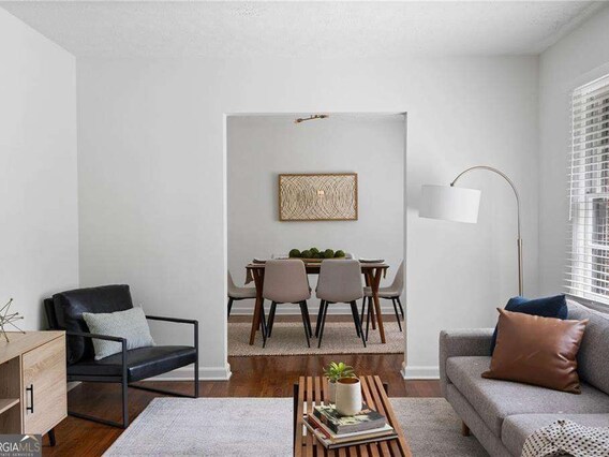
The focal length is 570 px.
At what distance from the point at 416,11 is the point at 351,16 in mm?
403

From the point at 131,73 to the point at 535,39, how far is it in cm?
303

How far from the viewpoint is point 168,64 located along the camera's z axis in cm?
451

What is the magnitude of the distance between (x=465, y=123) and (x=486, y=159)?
0.32 m

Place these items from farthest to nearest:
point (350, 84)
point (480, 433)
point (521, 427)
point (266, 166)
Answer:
point (266, 166)
point (350, 84)
point (480, 433)
point (521, 427)

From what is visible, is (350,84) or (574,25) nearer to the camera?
(574,25)

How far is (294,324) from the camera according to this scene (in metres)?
6.94

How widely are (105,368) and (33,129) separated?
1637 millimetres

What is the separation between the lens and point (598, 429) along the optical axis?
208 cm

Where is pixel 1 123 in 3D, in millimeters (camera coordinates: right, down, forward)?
(-1796, -620, 3446)

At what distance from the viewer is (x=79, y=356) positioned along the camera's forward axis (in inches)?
148

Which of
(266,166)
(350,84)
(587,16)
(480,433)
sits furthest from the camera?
(266,166)

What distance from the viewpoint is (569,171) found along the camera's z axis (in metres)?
3.90

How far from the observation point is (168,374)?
457 cm

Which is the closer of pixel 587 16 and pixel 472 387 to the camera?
pixel 472 387

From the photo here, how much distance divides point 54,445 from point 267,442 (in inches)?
47.4

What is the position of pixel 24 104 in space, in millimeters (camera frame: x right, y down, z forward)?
(-1789, -791, 3706)

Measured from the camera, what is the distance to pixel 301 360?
520 centimetres

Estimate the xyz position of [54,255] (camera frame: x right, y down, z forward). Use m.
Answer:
(-1.78, 0.19, 4.13)

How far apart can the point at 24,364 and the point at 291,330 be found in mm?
3930

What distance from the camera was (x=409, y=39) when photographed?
402cm

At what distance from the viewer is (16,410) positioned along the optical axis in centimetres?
285

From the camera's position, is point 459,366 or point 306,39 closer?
point 459,366
